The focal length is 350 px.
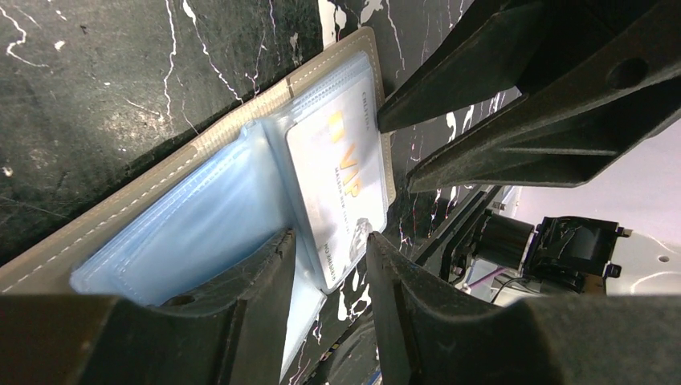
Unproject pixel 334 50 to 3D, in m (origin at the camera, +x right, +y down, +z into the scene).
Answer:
(0.000, -0.060, 0.142)

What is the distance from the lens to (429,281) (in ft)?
0.291

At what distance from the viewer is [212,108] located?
10.8cm

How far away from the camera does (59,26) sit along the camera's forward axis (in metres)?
0.074

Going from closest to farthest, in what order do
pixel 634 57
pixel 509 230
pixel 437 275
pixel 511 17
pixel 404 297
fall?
pixel 404 297 < pixel 634 57 < pixel 511 17 < pixel 437 275 < pixel 509 230

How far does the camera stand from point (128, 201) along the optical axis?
0.305ft

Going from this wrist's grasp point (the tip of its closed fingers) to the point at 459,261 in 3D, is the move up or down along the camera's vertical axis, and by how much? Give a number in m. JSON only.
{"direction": "down", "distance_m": 0.060}

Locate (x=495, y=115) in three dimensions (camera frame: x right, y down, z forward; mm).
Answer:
(59, -29, 126)

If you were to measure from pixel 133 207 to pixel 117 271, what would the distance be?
0.018 meters

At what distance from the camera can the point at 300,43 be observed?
0.130 m

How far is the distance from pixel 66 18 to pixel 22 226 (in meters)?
0.048

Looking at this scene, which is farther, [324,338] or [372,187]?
[324,338]

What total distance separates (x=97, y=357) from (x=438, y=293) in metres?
0.067

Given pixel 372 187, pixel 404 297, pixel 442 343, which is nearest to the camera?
pixel 442 343

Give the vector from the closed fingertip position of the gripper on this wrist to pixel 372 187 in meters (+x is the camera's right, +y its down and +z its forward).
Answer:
(0.022, -0.022, 0.027)

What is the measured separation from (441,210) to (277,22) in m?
0.248

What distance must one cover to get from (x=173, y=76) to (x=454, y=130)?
0.242 m

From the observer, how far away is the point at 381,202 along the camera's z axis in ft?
0.621

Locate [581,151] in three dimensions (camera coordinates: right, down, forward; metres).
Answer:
(0.096, -0.017, 0.134)

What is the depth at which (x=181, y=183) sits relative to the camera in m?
0.099

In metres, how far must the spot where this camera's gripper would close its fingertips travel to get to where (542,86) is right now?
0.122

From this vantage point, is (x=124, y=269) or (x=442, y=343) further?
(x=124, y=269)

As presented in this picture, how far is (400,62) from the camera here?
19.0cm

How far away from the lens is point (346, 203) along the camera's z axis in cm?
16.0

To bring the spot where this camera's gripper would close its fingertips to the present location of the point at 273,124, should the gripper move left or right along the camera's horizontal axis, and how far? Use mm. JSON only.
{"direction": "left", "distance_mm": 18}

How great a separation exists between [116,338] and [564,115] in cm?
13.1

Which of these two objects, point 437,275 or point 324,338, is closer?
point 324,338
